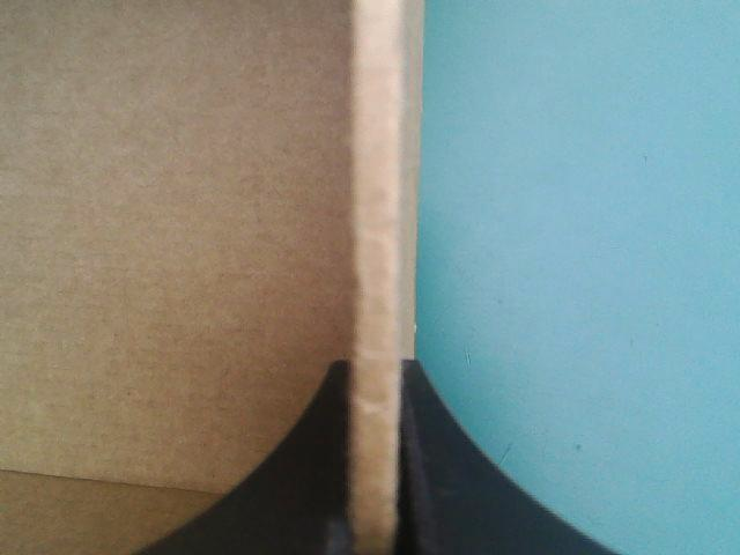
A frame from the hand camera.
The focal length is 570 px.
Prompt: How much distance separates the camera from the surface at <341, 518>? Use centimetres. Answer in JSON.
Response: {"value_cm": 6.7}

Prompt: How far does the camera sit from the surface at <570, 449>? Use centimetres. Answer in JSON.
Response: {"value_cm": 32.0}

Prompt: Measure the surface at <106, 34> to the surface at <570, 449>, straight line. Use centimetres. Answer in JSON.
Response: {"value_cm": 29.9}

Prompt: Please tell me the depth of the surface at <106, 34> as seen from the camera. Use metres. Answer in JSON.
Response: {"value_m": 0.156}

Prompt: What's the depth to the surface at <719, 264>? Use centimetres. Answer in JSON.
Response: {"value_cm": 32.9}

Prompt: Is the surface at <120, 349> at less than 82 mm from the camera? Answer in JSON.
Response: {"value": false}

